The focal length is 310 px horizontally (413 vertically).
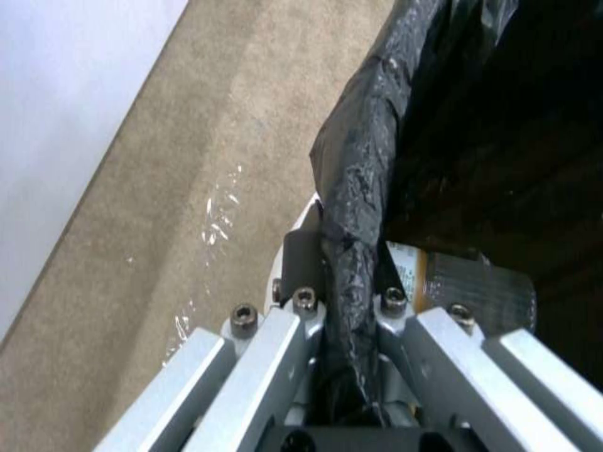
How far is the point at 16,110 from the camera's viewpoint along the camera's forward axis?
0.310m

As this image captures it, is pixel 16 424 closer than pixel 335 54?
Yes

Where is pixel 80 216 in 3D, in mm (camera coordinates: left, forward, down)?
(333, 462, -11)

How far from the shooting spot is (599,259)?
185 millimetres

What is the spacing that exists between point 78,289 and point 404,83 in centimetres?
48.3

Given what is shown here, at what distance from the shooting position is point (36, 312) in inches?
16.04

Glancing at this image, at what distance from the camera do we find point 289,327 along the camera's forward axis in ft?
0.282

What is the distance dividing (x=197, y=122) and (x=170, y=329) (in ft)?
0.935

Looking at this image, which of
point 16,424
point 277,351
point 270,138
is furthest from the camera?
point 270,138

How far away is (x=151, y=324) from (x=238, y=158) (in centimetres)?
25.4

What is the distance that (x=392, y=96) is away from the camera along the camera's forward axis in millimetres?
109

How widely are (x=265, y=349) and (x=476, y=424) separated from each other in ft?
0.163

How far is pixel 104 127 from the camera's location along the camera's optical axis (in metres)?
0.471

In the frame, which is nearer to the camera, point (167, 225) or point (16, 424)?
point (16, 424)

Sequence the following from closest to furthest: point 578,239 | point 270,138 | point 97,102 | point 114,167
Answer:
point 578,239 → point 97,102 → point 114,167 → point 270,138

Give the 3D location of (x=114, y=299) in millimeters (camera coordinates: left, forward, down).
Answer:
(266, 435, 79)

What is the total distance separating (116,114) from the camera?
0.493m

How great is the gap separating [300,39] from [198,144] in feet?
1.077

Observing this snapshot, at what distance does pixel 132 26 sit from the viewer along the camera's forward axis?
46.4cm

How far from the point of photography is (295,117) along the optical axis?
0.627m

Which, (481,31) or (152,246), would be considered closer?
(481,31)

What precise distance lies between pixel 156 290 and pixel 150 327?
41 millimetres

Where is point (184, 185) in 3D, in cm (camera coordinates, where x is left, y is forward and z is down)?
(19.6, 51.8, -5.1)
